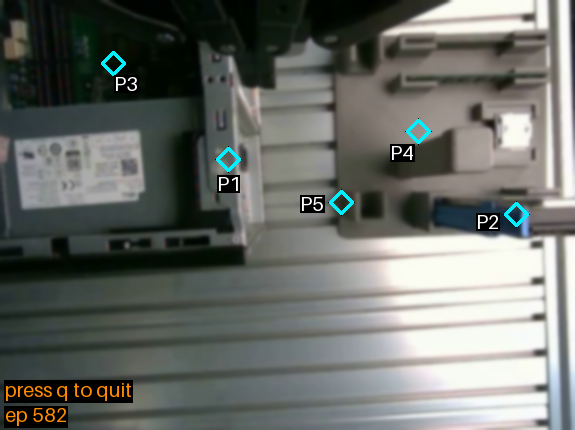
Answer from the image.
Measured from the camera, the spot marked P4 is thirty-six centimetres away.
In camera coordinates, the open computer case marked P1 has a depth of twenty centimetres.
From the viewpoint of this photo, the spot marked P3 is thirty-five centimetres away.
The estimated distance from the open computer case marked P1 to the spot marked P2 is seventeen centimetres.
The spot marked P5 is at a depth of thirty-seven centimetres.
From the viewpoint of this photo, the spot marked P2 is twenty-one centimetres away.
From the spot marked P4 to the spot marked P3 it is thirty-one centimetres.
